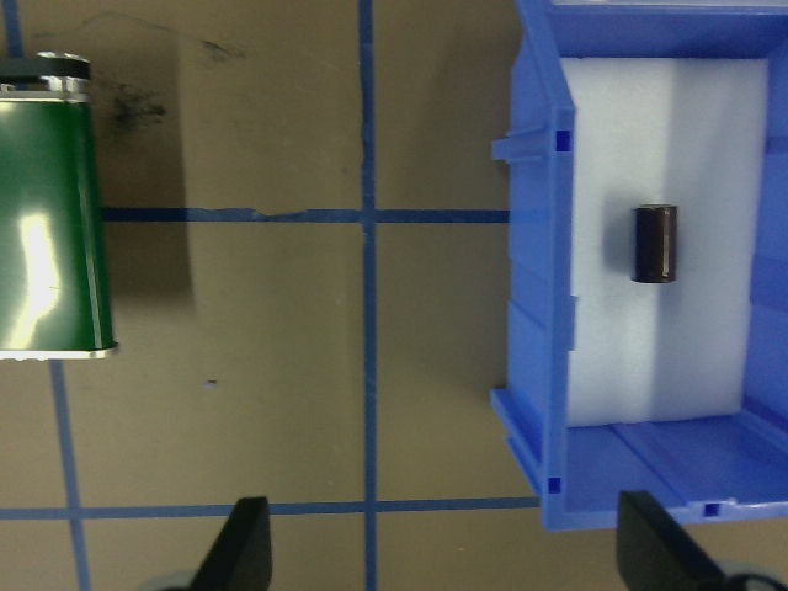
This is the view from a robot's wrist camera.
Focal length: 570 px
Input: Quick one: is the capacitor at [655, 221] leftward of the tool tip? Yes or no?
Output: no
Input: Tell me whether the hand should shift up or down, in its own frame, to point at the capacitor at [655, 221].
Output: You'd move up.
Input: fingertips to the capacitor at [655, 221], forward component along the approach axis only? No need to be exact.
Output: Something like 24 cm.
